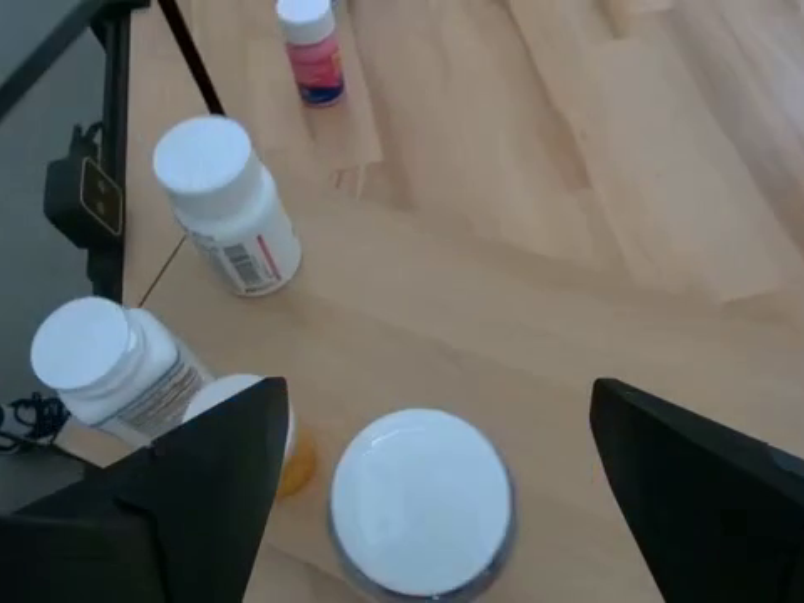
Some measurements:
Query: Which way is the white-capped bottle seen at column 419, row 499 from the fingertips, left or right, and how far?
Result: left by 0.5 centimeters
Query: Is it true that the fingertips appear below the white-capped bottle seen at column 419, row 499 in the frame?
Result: no
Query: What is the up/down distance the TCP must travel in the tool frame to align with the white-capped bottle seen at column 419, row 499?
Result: down by 3.1 centimeters
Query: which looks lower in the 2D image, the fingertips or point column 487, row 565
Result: point column 487, row 565
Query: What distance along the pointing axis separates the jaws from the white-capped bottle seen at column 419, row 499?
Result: approx. 0.6 centimeters
